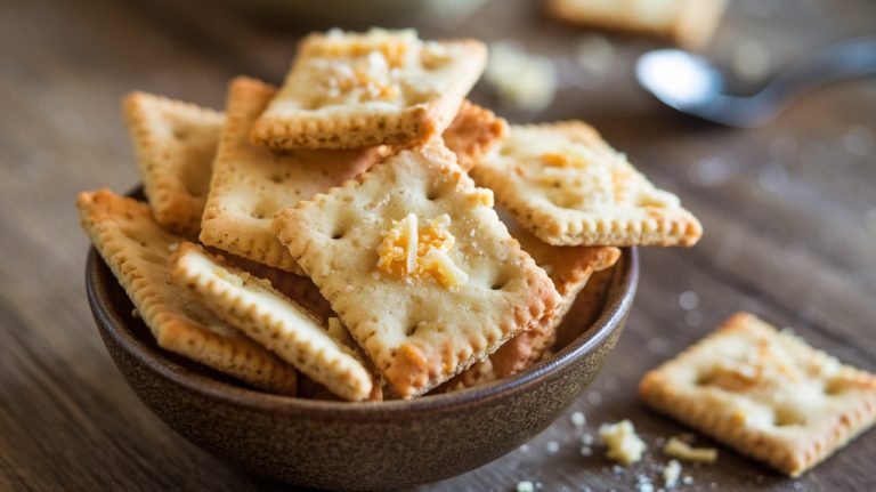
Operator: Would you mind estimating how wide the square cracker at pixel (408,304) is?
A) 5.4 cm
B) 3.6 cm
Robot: A)
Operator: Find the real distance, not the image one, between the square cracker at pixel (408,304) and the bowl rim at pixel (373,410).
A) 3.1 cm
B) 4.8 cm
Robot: A)
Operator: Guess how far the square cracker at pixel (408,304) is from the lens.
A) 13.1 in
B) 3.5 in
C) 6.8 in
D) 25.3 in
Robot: A)
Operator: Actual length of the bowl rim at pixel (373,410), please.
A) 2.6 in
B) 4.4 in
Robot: B)
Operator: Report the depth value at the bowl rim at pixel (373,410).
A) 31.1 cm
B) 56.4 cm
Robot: A)
